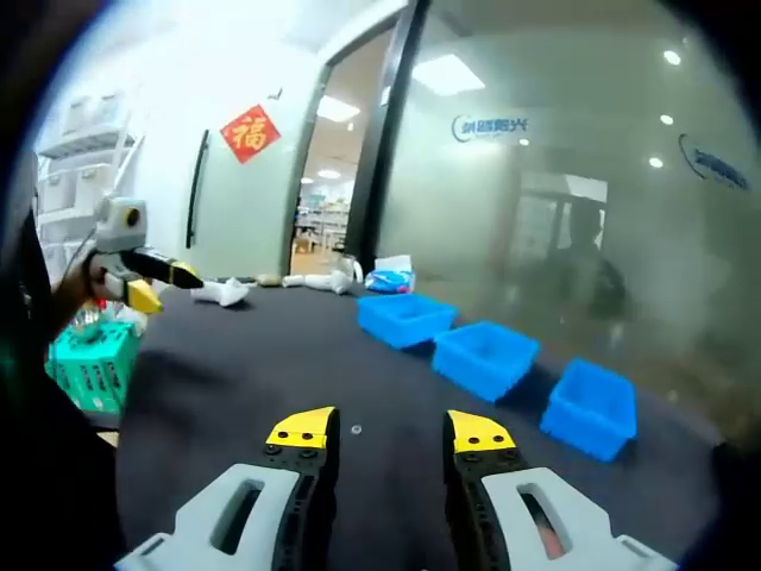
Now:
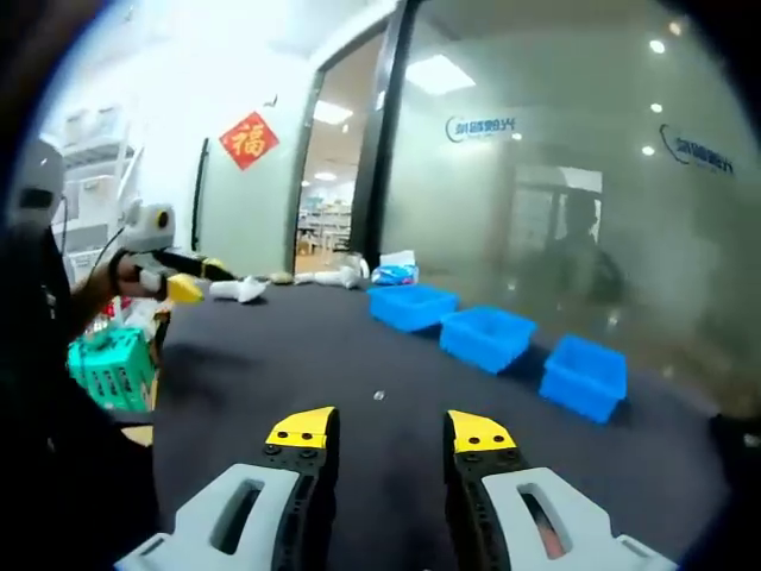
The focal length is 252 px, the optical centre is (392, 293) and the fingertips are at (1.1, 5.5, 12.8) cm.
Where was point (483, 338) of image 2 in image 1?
[479, 362]
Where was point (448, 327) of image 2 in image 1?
[442, 347]
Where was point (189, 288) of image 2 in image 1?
[149, 296]
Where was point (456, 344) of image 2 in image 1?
[449, 367]
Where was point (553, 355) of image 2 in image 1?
[558, 385]
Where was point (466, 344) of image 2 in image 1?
[461, 368]
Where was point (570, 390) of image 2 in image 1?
[574, 427]
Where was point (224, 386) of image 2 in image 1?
[200, 397]
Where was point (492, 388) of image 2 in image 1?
[490, 412]
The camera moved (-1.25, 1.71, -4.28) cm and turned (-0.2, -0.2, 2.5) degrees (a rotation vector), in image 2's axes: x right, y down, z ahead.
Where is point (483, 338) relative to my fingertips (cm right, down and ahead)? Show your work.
In image 1: (479, 362)
Lens distortion: too large to triangulate
Depth by eye ≈ 33.3 cm
Right of the camera ≈ 12.7 cm
Down from the camera ≈ 6.3 cm
From the fingertips = (right, down, depth) - fingertips = (12.7, 6.3, 33.3) - (1.1, 5.5, 12.8) = (11.6, 0.8, 20.5) cm
If I closed now, would that point be between the fingertips? no
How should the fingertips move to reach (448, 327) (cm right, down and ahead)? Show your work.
In image 1: (442, 347)
Lens distortion: small
Without the rotation = (442, 347) rotated by (0.2, 0.2, -2.5) degrees = (445, 344)
Shift in y = 344 - 327 = 17 px
Pixels from centre = 344 - 293 = 51 px
Depth = (focal length · move down - pixels from centre · move ahead) / shift = (252 · 1.71 - 51 · (-4.28)) / 17 = (430.92 - (-218.28)) / 17 = 649.2 / 17 = 38.2 cm
Right of the camera ≈ 8.7 cm
Down from the camera ≈ 5.4 cm
From the fingertips = (right, down, depth) - fingertips = (8.7, 5.4, 38.2) - (1.1, 5.5, 12.8) = (7.6, -0.1, 25.4) cm
If I closed now, would that point be between the fingertips? no
